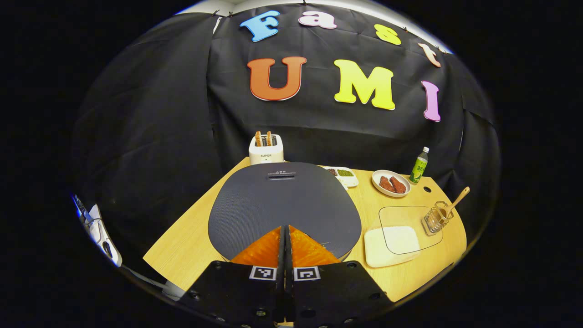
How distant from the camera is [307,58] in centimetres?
52.8

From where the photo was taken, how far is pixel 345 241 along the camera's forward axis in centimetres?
12.9

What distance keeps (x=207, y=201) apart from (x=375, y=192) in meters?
0.639

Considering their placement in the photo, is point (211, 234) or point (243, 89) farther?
point (243, 89)

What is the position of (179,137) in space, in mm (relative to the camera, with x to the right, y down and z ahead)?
(-560, -157, 561)

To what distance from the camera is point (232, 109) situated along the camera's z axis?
2.235 feet

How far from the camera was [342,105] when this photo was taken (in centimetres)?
62.0

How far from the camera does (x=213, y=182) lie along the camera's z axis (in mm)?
807

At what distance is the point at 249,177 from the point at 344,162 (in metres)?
0.644

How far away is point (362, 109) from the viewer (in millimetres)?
611

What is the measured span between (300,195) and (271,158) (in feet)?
0.972

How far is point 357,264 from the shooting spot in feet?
0.201

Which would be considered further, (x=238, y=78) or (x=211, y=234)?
(x=238, y=78)

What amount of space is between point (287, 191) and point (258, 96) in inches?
25.07

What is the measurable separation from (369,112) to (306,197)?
2.181 feet

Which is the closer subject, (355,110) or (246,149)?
(355,110)

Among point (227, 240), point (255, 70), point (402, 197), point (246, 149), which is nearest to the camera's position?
point (227, 240)

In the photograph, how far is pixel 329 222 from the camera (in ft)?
0.508

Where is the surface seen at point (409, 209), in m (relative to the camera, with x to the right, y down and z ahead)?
(0.435, 0.185, 0.373)

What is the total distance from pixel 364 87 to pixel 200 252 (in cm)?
95.3

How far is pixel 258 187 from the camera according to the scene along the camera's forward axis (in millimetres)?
210

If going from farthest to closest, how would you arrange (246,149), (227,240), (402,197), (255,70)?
1. (246,149)
2. (255,70)
3. (402,197)
4. (227,240)

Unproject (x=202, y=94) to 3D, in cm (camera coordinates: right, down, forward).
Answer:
(-48.3, -43.9, 59.5)
